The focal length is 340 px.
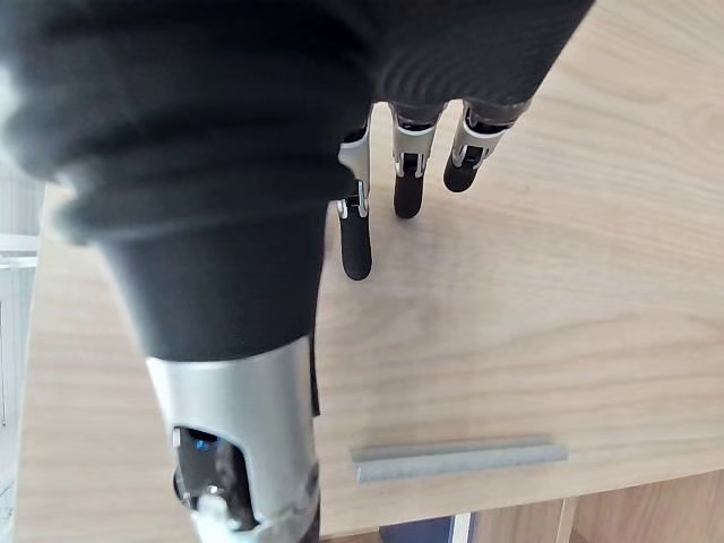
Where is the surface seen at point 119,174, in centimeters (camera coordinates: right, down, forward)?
(-3.5, -1.6, 5.1)

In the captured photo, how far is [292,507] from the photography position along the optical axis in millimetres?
69

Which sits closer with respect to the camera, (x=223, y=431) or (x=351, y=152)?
(x=223, y=431)

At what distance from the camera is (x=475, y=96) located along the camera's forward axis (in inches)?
3.21

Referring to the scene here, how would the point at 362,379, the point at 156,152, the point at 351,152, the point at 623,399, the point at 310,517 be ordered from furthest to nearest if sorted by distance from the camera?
the point at 623,399, the point at 362,379, the point at 351,152, the point at 310,517, the point at 156,152

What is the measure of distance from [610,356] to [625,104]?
201 mm

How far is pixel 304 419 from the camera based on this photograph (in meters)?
0.072

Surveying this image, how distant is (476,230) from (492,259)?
0.079ft

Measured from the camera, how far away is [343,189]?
6.6cm

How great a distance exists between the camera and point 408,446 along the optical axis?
219 millimetres

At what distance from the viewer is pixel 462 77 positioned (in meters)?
0.075

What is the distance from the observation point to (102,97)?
46 mm

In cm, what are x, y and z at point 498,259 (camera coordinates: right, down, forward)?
(10.3, -1.7, 24.0)

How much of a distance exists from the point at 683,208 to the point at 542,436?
0.231 meters

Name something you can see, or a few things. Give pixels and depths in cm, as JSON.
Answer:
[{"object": "slim grey bar handle", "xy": [457, 459], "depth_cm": 22.0}]

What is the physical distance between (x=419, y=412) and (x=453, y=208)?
0.136 metres

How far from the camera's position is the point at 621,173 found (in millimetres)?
268

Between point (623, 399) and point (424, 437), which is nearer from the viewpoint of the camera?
point (424, 437)
